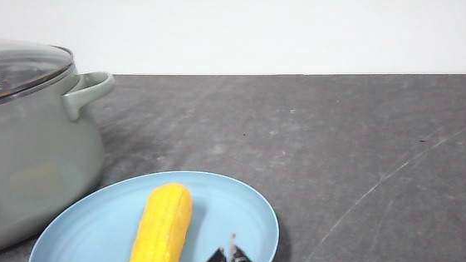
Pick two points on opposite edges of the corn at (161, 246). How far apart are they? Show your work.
Real size ≈ 3.6 cm
Edge pixels: (135, 240), (181, 251)
Size in the image = √((181 - 135)² + (251 - 240)²) = 47 px
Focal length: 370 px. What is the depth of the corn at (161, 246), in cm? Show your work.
Depth = focal length × real size / size in the image = 370 × 3.6 / 47 = 28.3 cm
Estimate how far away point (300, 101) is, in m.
0.613
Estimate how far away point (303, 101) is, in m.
0.612
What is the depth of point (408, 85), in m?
0.635
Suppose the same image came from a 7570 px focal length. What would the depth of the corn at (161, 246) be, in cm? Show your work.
Depth = focal length × real size / size in the image = 7570 × 3.6 / 47 = 579.8 cm
